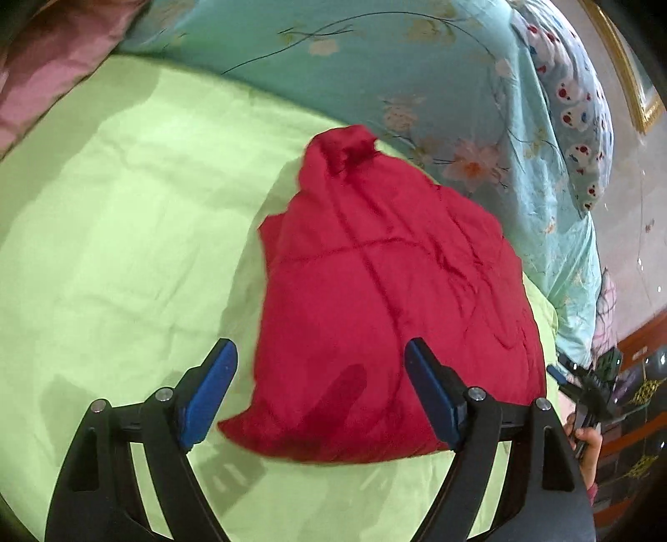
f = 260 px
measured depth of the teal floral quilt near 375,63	24.2 centimeters
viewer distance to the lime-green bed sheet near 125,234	16.0 centimeters
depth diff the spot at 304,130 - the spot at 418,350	19.0 centimeters
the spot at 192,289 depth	17.8 centimeters
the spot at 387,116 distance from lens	31.0 centimeters
